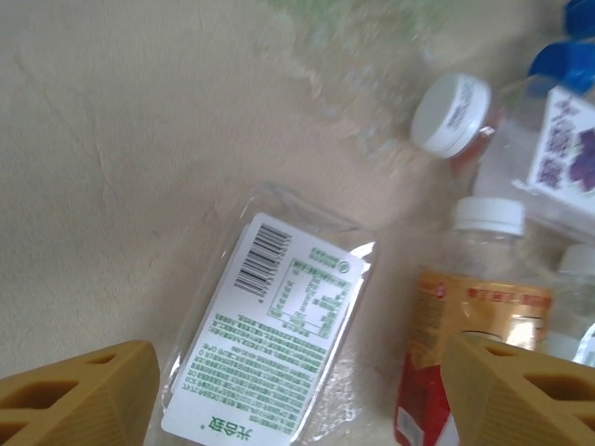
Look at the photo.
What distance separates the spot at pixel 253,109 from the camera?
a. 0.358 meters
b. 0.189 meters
b

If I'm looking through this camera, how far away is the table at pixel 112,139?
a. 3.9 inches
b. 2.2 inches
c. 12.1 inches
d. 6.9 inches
d

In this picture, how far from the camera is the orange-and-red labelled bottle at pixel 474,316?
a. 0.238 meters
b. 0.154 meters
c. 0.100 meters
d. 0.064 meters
b

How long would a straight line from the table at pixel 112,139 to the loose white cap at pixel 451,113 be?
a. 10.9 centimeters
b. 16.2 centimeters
b

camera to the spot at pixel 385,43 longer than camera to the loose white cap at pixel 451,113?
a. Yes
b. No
a

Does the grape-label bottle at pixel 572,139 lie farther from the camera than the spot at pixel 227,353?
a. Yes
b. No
a

